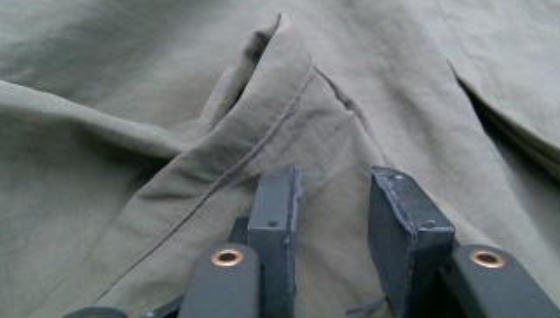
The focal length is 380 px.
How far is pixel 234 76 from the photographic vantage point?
0.14m

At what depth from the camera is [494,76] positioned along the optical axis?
0.540 feet

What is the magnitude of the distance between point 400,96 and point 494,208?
0.192ft

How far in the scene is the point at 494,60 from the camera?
170 millimetres

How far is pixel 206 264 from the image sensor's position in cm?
6.8

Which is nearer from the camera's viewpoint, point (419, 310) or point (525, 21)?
point (419, 310)

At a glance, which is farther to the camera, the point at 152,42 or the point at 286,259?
the point at 152,42

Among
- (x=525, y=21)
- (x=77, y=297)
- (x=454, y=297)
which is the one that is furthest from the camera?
(x=525, y=21)

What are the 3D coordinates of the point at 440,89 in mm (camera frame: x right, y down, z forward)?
(64, -27, 148)

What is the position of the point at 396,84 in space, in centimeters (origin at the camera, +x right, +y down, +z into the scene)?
(4.9, -3.1, 15.7)

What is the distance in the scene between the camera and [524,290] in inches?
2.29

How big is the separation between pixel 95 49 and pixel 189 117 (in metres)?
0.05

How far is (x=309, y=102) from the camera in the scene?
128 millimetres

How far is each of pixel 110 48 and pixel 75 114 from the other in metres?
0.05

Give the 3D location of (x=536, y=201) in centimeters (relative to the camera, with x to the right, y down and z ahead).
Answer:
(9.7, 1.6, 13.7)

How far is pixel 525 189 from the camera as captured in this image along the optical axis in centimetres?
14.0

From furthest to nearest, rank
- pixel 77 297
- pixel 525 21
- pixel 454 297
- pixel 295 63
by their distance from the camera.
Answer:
pixel 525 21
pixel 295 63
pixel 77 297
pixel 454 297

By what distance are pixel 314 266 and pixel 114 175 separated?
69 mm

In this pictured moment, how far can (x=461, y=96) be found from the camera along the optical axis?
0.486ft

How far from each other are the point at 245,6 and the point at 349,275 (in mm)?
132

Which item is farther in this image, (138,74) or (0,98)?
(138,74)

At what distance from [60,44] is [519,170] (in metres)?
0.18

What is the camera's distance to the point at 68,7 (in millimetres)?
148
